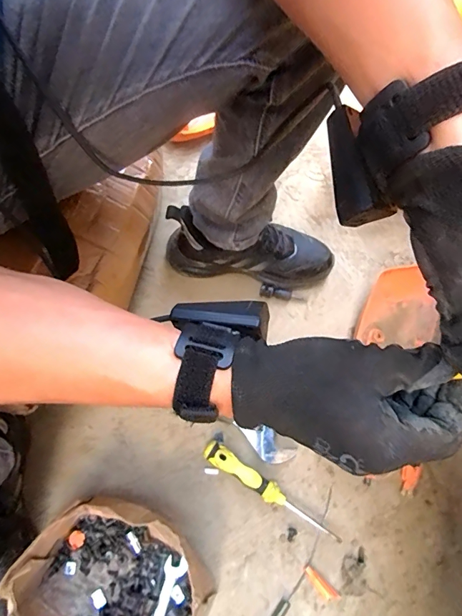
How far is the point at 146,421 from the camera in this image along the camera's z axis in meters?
0.579

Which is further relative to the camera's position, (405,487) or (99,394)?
(405,487)

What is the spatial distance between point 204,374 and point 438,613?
53.3cm

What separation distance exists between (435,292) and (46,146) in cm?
32.6

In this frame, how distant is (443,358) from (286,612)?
42.9 cm

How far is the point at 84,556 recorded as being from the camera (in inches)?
19.74

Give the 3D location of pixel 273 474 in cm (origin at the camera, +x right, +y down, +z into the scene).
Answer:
(5.9, 23.0, 54.9)

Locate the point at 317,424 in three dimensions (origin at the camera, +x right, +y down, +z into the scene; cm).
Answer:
(4.7, 6.4, 21.9)

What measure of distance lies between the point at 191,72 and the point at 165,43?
0.083 feet

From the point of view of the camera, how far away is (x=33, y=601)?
47.2 cm

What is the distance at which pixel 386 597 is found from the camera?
1.653 feet

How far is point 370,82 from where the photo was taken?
0.200 metres

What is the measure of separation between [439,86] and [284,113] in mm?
205

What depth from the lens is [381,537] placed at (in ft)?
1.718

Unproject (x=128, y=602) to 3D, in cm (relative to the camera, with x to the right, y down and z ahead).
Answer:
(-12.3, 35.5, 48.0)

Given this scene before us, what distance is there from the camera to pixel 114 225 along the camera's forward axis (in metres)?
0.509

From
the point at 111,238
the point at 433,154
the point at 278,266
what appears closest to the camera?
the point at 433,154

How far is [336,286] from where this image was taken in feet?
2.179

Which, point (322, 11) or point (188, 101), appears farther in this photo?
point (188, 101)

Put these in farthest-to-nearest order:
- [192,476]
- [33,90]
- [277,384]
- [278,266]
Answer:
[278,266] > [192,476] > [33,90] > [277,384]

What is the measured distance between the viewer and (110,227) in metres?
0.507

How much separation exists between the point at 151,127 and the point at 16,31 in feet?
0.380

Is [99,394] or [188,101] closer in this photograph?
[99,394]
